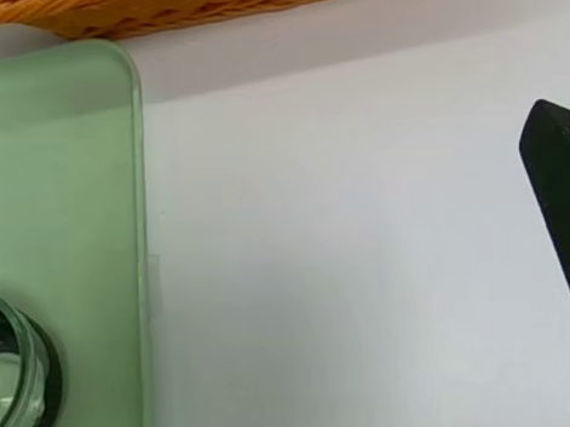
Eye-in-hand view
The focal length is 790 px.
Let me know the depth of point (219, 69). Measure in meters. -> 0.418 meters
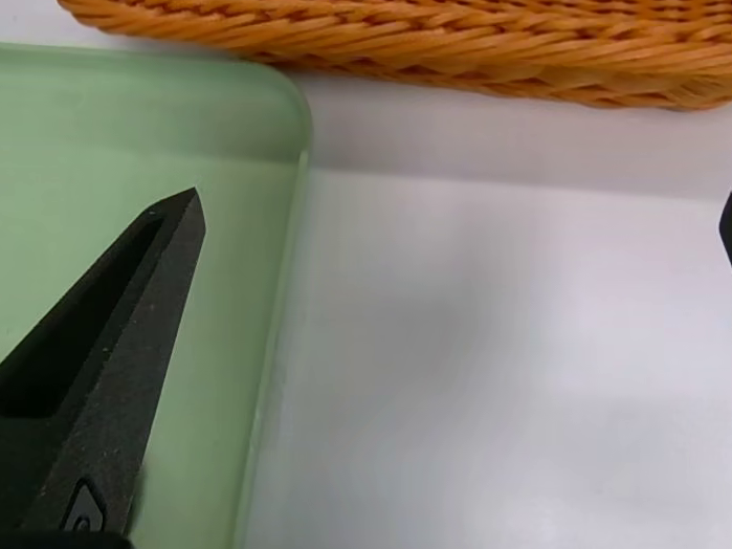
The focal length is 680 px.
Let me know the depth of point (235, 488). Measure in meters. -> 0.262 meters
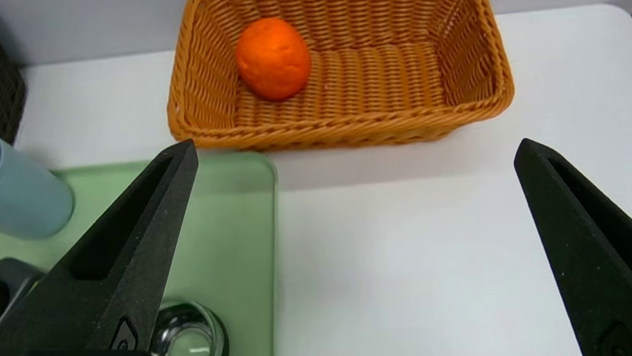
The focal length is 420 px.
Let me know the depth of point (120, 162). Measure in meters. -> 0.457 meters
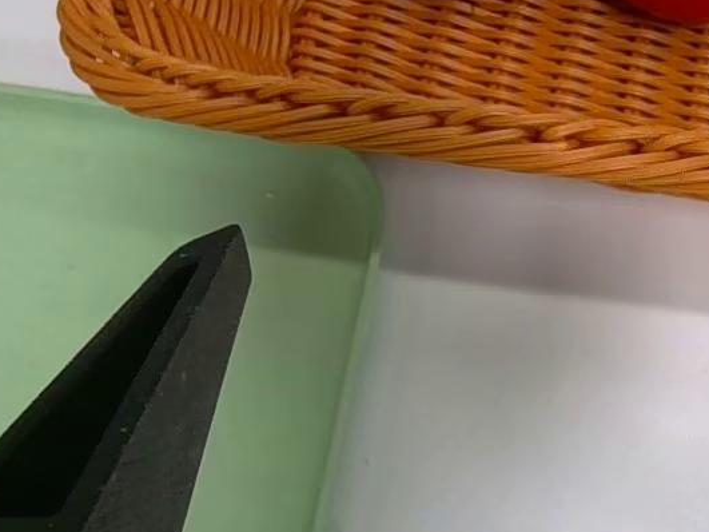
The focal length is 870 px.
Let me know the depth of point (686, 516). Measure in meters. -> 0.261 meters
